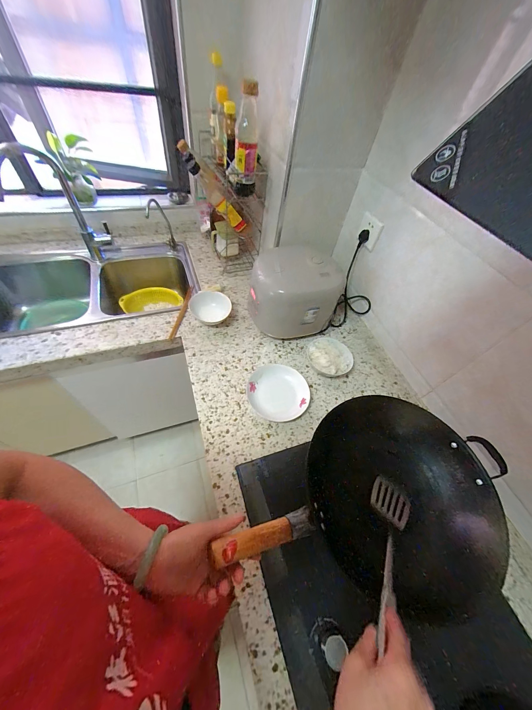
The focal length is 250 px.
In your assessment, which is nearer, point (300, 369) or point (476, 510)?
point (476, 510)

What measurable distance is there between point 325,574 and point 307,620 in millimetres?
75

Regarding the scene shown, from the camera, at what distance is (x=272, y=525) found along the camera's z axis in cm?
37.8

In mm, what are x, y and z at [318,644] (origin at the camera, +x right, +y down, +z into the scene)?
(90, 497, 436)

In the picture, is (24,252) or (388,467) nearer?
(388,467)

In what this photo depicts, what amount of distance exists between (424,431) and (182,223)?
44.59 inches

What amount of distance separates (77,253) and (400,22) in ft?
3.668

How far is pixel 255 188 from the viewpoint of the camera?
75.0 centimetres

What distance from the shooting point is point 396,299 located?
0.723 meters

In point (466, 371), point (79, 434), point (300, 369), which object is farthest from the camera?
point (79, 434)

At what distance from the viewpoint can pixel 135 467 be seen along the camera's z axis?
124.5cm

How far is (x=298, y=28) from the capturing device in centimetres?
55.7

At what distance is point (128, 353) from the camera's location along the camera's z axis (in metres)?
0.765

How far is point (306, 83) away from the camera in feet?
1.867

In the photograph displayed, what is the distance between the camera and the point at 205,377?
718 mm

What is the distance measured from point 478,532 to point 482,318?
1.333 feet

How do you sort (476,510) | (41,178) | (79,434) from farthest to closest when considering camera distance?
(79,434), (41,178), (476,510)

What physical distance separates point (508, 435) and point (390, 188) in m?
0.654

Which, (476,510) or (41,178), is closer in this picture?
(476,510)

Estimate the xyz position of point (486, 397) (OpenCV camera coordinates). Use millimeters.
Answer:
(485, 93, 558)

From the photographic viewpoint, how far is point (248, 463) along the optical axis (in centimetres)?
59.2

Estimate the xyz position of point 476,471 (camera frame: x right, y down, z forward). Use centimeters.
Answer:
(41.2, 22.8, 49.8)

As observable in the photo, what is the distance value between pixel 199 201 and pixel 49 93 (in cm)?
52.4
